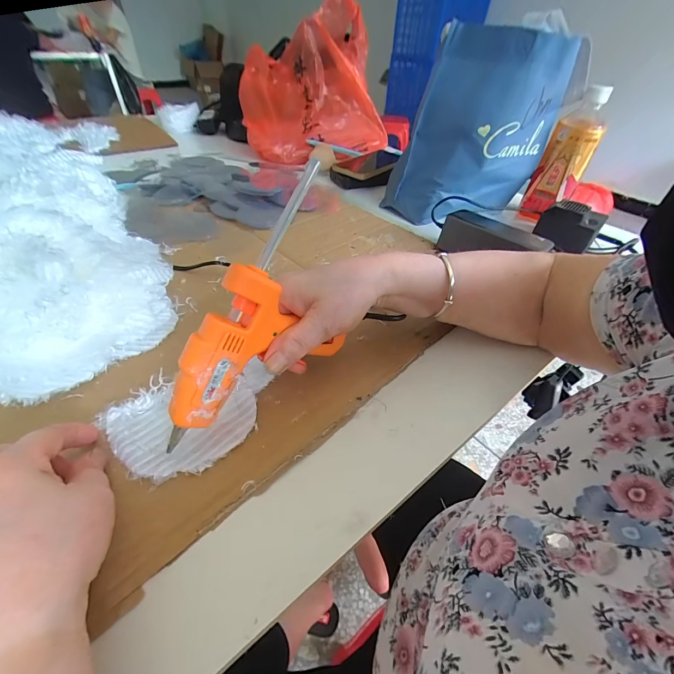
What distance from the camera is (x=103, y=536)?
0.16 metres

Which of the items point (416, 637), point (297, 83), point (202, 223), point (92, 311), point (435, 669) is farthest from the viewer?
point (297, 83)

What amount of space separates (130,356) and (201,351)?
0.14 m

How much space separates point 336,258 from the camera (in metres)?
0.43

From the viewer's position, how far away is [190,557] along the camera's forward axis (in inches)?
7.63

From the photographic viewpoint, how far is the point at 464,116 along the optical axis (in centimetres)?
44.0

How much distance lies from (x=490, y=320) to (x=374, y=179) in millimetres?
443

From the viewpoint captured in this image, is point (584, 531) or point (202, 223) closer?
point (584, 531)

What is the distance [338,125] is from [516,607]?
882mm

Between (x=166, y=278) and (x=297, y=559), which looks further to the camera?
(x=166, y=278)

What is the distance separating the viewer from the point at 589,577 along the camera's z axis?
5.86 inches

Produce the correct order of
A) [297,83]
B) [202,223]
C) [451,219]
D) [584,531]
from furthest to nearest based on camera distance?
1. [297,83]
2. [202,223]
3. [451,219]
4. [584,531]

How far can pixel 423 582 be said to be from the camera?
0.25 m

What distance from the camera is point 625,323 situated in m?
0.23

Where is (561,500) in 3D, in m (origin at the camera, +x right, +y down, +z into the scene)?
(0.130, 0.094, 0.187)

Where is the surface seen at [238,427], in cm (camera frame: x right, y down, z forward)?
(-7.5, 6.9, 24.5)

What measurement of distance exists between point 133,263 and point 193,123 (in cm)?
83.5

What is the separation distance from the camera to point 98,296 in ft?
0.93

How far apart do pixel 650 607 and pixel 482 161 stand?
49.5 cm

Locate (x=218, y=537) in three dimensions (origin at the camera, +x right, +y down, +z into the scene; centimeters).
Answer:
(-7.4, 12.5, 20.3)

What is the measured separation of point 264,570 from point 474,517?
13.7 centimetres

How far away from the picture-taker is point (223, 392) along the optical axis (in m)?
0.22

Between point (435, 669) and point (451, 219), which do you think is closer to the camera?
point (435, 669)
